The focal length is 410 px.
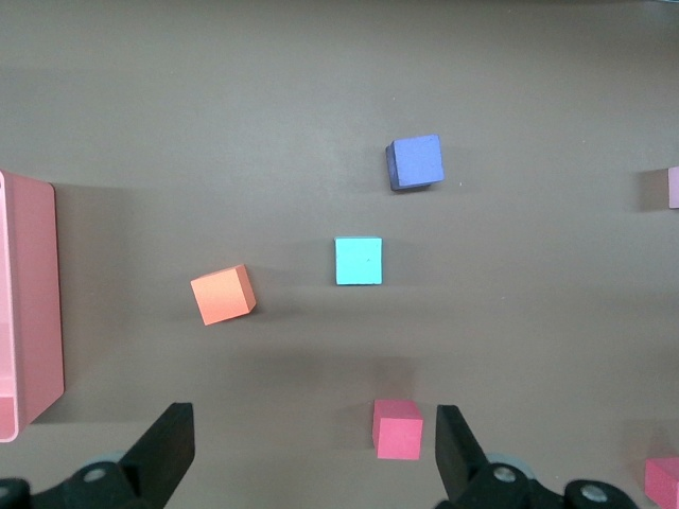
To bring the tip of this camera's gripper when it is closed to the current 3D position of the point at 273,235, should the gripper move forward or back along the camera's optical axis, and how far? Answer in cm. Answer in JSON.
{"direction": "forward", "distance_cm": 41.6}

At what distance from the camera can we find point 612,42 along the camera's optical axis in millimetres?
581

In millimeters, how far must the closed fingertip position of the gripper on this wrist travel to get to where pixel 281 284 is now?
431

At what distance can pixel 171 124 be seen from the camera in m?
0.557

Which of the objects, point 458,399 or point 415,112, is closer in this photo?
point 415,112

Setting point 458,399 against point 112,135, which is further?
point 458,399

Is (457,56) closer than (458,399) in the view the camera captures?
Yes

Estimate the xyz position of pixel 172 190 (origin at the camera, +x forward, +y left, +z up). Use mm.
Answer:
(566, 236, 95)

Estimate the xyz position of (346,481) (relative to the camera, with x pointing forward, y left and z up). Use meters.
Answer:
(0.622, -0.005, -0.340)

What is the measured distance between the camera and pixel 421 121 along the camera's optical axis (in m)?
0.576

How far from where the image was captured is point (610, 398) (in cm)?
63.4

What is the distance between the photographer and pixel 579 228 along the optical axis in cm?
60.5

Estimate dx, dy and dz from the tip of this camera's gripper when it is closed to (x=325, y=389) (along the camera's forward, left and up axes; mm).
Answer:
(442, 16, -131)

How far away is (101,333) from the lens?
0.580 m

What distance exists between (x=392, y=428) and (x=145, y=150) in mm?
507

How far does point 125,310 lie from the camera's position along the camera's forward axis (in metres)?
0.578

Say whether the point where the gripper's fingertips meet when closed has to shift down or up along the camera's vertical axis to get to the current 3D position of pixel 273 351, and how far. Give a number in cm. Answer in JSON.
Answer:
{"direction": "down", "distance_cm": 7.2}

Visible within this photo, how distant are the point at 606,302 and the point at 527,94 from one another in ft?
1.088

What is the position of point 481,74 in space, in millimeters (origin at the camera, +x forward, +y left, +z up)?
(575, -194, 259)

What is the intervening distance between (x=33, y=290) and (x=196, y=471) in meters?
0.340

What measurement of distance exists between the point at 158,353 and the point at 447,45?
0.597 meters

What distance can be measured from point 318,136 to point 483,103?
23.7 centimetres

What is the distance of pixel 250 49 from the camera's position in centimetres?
55.3

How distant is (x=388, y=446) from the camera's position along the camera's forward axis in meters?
0.559

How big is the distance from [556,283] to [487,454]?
272 millimetres
